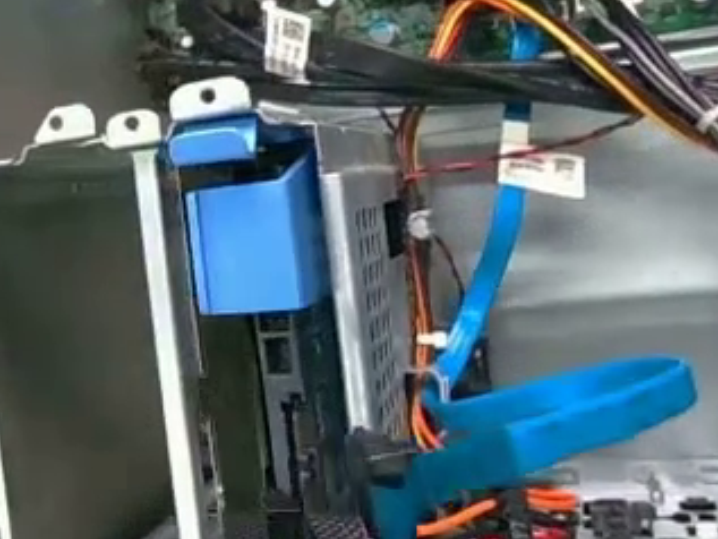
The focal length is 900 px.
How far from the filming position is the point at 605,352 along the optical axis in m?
0.33

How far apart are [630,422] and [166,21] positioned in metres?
0.23

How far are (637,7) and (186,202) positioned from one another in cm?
17.7

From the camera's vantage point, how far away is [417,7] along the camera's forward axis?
30.7 centimetres

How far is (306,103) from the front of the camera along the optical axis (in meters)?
0.26

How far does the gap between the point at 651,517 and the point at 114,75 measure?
22.1 centimetres

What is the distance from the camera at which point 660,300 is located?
321 millimetres

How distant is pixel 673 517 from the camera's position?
0.30 m

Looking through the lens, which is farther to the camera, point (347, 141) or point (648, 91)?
point (648, 91)

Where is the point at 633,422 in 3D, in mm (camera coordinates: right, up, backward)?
(50, -28, -176)

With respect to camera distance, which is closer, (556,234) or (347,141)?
(347,141)

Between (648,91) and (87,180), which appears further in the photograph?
(87,180)

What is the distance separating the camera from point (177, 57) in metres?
0.29

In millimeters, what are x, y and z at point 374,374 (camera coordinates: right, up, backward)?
(3, -24, -209)

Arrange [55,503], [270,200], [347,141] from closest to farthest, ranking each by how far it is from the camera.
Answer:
[270,200]
[347,141]
[55,503]

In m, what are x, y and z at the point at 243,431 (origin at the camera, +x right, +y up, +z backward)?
(-0.025, -0.034, -0.192)

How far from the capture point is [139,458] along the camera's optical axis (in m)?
0.30

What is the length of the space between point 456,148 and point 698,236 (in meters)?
0.09

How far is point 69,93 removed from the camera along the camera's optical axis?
0.26 meters

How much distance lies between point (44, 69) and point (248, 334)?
112 mm

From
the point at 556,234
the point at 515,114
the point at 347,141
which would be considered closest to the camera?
the point at 347,141

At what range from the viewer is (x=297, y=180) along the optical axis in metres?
0.18

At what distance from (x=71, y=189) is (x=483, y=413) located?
139 mm
